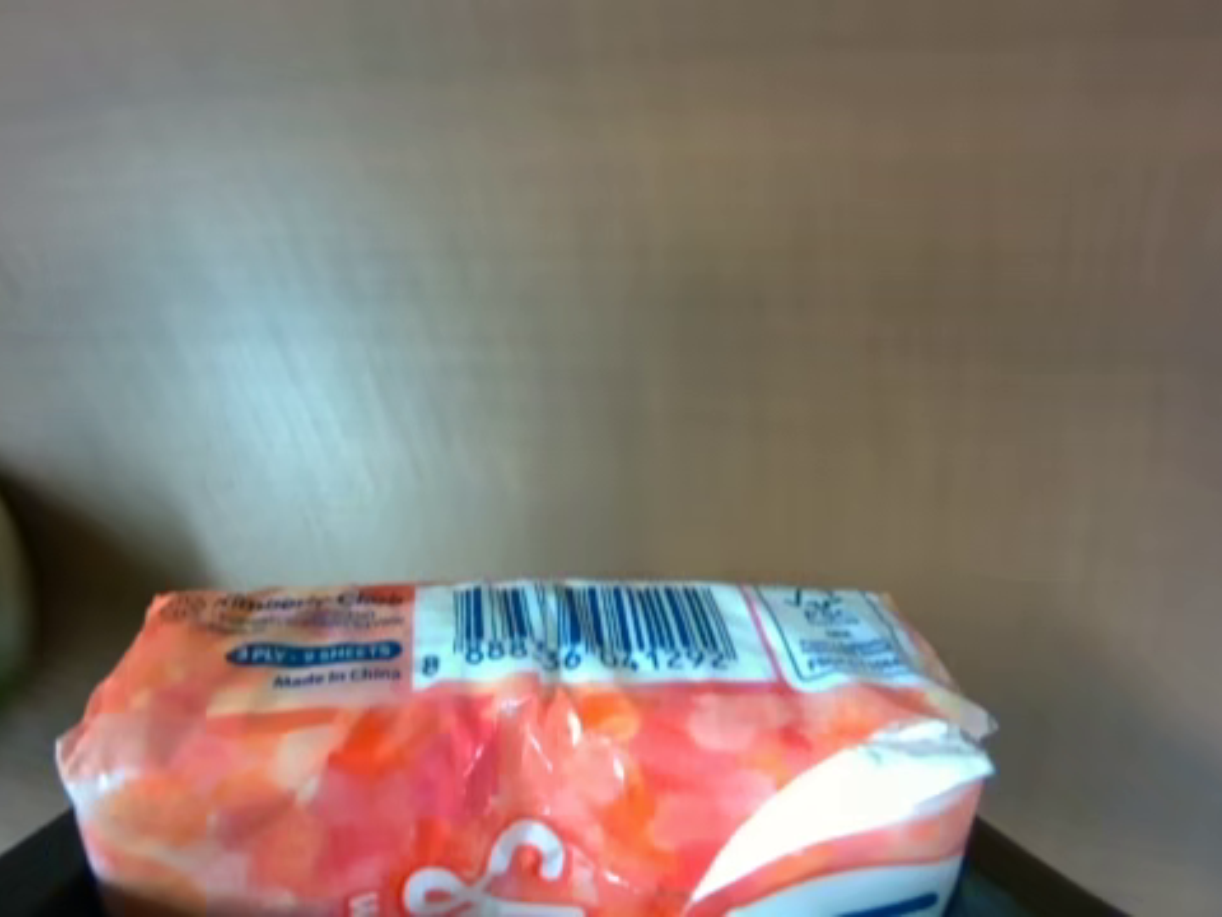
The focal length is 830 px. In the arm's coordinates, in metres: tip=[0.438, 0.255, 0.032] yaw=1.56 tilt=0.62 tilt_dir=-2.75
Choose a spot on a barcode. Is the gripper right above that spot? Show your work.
Barcode: pixel (584, 627)
Where the gripper would land: (522, 759)
Gap right in the picture ≈ 0.013 m
Gap up in the picture ≈ 0.017 m
Picture right, in the arm's axes = (cos(yaw), sin(yaw)) = (cos(1.56), sin(1.56)) = (0.011, 1.000)
Picture up, in the arm's axes = (-sin(yaw), cos(yaw)) = (-1.000, 0.011)
Move = gap right * picture right + gap up * picture up = 0.013 * (0.011, 1.000) + 0.017 * (-1.000, 0.011) = (-0.017, 0.013) m
New position = tip + move = (0.438, 0.255) + (-0.017, 0.013) = (0.421, 0.268) m
Distance to move = sqrt((-0.017)^2 + 0.013^2) = 0.021 m
Lined up (within 0.02 m)? 0.021 >= 0.02, so no
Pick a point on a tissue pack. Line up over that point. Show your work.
Tissue pack: pixel (520, 767)
Where the gripper would land: (522, 759)
Gap right in the picture ≈ 0.010 m
Gap up in the picture ≈ 0.007 m
Picture right, in the arm's axes = (cos(yaw), sin(yaw)) = (cos(1.56), sin(1.56)) = (0.011, 1.000)
Picture up, in the arm's axes = (-sin(yaw), cos(yaw)) = (-1.000, 0.011)
Move = gap right * picture right + gap up * picture up = 0.010 * (0.011, 1.000) + 0.007 * (-1.000, 0.011) = (-0.007, 0.010) m
New position = tip + move = (0.438, 0.255) + (-0.007, 0.010) = (0.431, 0.265) m
Distance to move = sqrt((-0.007)^2 + 0.010^2) = 0.012 m
Already lined up (within 0.02 m)? 0.012 < 0.02, so yes
